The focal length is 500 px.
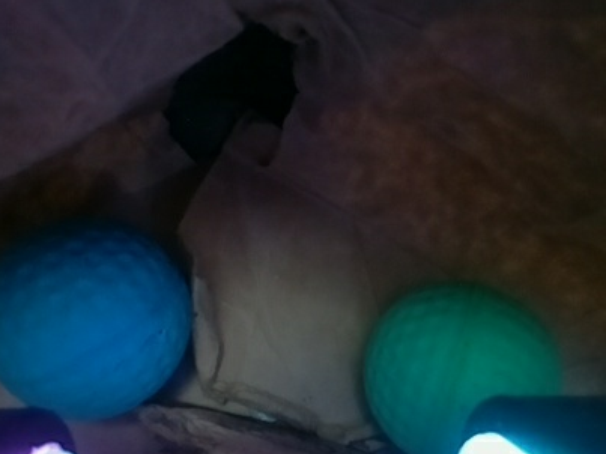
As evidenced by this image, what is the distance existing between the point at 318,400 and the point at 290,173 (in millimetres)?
55

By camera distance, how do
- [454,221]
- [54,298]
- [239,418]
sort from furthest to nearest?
[454,221], [239,418], [54,298]

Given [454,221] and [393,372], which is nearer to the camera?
[393,372]

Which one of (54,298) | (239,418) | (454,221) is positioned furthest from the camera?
(454,221)

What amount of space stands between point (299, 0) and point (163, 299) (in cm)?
5.5

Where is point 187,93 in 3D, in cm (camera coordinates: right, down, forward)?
(-2.6, -3.0, 11.2)

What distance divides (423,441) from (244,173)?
7.3 cm

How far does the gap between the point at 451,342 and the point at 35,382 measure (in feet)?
0.25

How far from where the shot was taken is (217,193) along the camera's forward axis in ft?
0.40

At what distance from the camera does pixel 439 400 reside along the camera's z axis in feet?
0.30

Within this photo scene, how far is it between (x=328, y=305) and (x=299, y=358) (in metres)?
0.01

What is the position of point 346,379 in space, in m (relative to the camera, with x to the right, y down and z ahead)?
(0.011, 0.037, 0.119)

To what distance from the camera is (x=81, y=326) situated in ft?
0.26

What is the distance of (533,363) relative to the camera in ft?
0.31

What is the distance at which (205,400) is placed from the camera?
106mm

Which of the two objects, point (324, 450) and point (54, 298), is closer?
point (54, 298)

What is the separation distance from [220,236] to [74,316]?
0.151 ft

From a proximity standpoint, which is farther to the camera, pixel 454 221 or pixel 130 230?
pixel 454 221

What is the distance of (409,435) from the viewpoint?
9.5 cm

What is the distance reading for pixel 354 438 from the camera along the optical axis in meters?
0.11

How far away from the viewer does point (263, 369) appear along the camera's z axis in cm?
11.6

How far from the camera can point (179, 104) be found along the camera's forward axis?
0.373ft

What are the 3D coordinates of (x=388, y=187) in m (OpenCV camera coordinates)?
(0.021, -0.010, 0.124)
